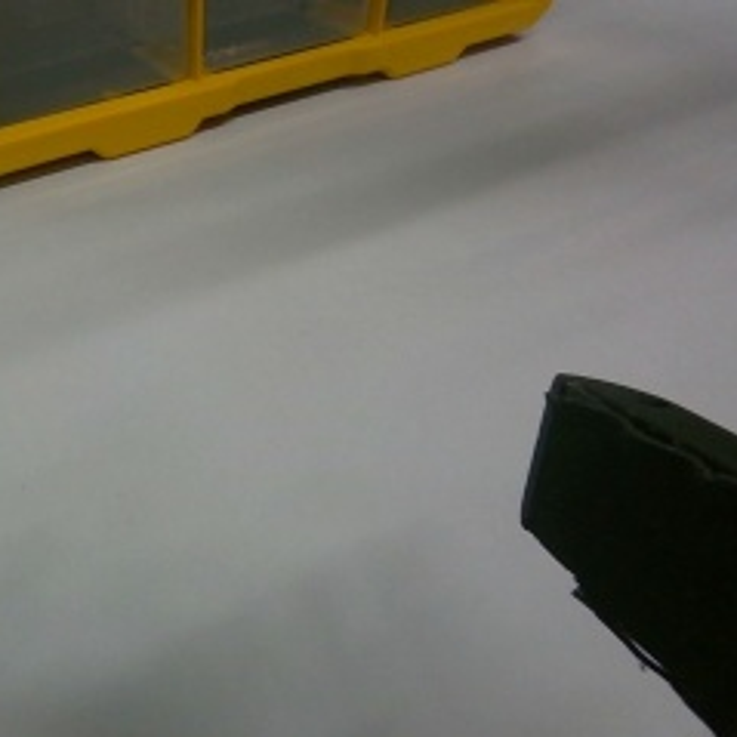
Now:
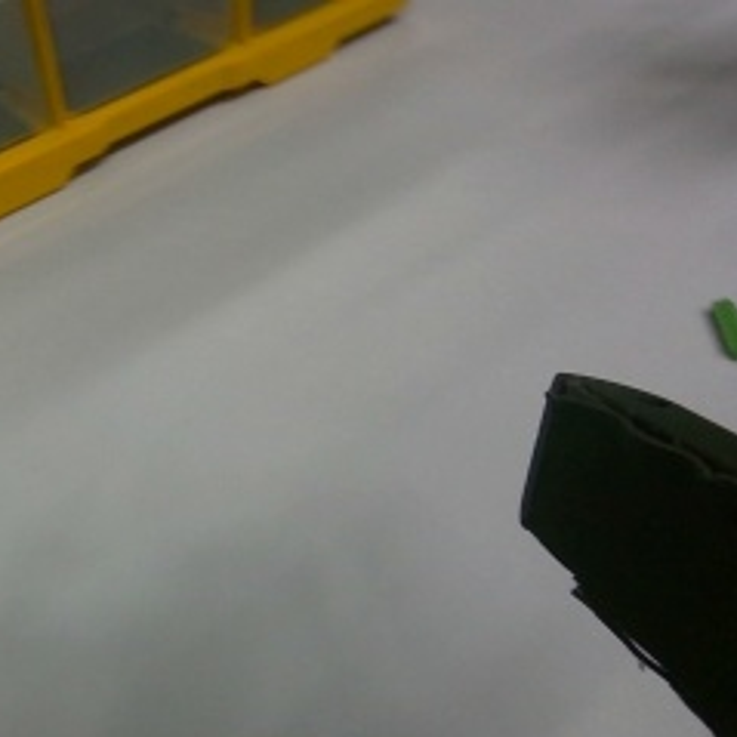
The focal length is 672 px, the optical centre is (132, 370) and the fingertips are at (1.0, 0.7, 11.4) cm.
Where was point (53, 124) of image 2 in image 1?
[190, 75]
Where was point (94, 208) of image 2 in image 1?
[212, 161]
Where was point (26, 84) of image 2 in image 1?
[168, 39]
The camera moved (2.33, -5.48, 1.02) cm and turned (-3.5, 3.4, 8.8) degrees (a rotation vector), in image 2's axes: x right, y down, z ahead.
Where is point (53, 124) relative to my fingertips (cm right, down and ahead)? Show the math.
Match in image 1: (190, 75)
Lens distortion: small
Corrected for the turn = (190, 75) rotated by (3.5, -3.4, -8.8) degrees = (101, 23)
Parallax in y = 23 - 124 = -101 px
Pixels from centre = 23 - 370 = -347 px
Depth = (focal length * move down - pixels from centre * move ahead) / parallax = (672 * (-5.48) - (-347) * 1.02) / (-101) = (-3682.56 - (-353.94)) / (-101) = -3328.62 / (-101) = 33.0 cm
Right of the camera = (x - centre x) * depth / focal length = (53 - 132) * 33.0 / 672 = -3.9 cm
Down from the camera = (y - centre y) * depth / focal length = (124 - 370) * 33.0 / 672 = -12.1 cm
From the fingertips = (right, down, depth) - fingertips = (-3.9, -12.1, 33.0) - (1.0, 0.7, 11.4) = (-4.9, -12.8, 21.6) cm
If I closed now, would that point be between the fingertips? no
